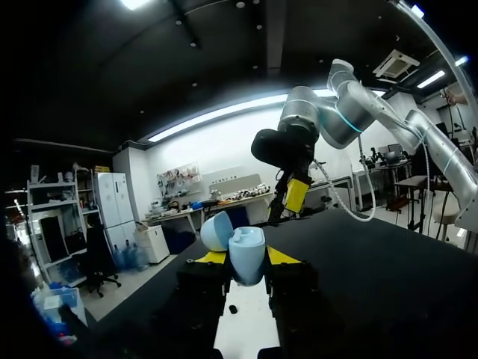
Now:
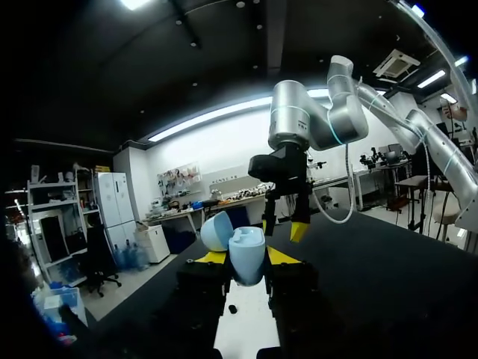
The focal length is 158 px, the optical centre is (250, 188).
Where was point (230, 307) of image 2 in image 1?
[230, 307]
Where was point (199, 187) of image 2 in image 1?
[199, 187]
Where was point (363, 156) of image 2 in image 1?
[363, 156]
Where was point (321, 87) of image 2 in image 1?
[321, 88]
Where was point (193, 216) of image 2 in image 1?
[193, 216]
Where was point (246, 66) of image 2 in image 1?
[246, 66]
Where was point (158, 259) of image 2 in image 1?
[158, 260]
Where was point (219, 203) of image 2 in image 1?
[219, 203]
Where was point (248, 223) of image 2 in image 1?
[248, 223]
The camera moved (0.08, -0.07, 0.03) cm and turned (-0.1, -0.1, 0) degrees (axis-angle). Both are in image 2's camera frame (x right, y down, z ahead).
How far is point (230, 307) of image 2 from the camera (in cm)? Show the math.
Match in image 1: (230, 307)
Lens distortion: too large to triangulate
Estimated depth: about 18.7 cm
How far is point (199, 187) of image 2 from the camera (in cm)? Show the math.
Match in image 1: (199, 187)
Lens distortion: small
Corrected for the turn = (199, 187) rotated by (0.1, 0.1, 0) degrees = (199, 187)
Shift in x = 199 - 199 = 0 px, too small to triangulate
Estimated depth: about 322.6 cm
